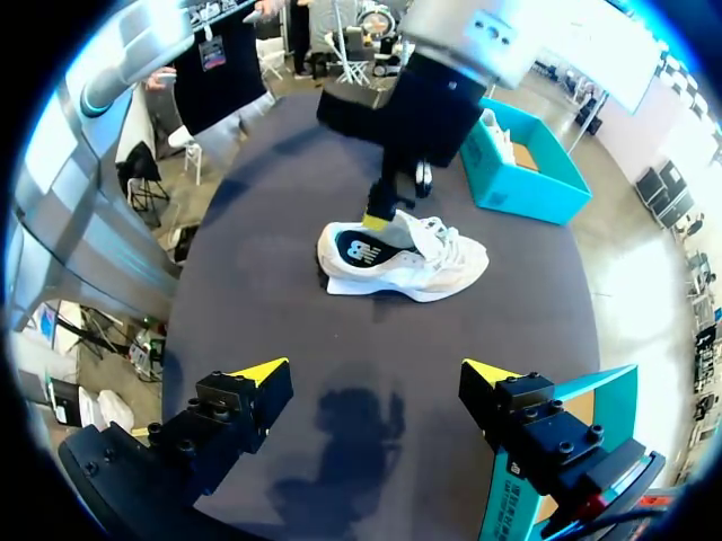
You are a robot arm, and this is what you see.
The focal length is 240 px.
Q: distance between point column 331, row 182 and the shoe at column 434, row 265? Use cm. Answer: Somewhere around 31.2 cm.
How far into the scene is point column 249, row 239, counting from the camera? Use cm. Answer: Its depth is about 42.8 cm.
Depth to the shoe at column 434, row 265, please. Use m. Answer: The camera is 0.344 m from the shoe at column 434, row 265.
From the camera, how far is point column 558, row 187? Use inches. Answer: The camera is 15.2 in from point column 558, row 187.
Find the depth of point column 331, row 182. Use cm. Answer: Maybe 49.7 cm.
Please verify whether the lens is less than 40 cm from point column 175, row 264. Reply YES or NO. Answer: NO.
